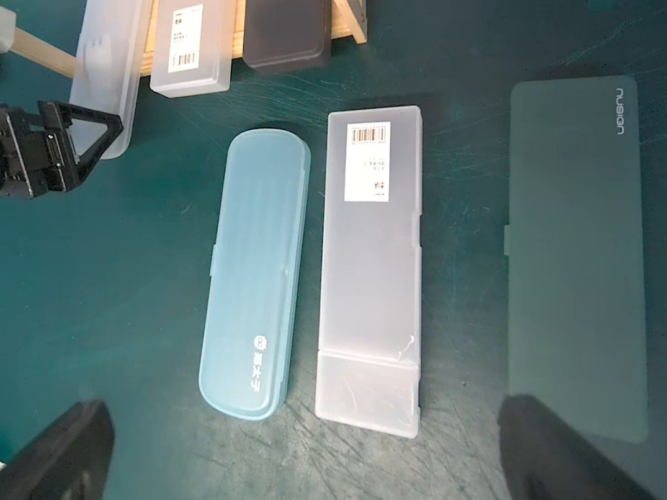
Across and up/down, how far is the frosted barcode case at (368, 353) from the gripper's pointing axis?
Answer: right: 4.9 cm / down: 13.3 cm
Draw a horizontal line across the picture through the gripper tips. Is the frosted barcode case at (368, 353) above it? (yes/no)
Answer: yes
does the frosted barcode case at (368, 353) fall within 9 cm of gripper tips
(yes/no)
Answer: no
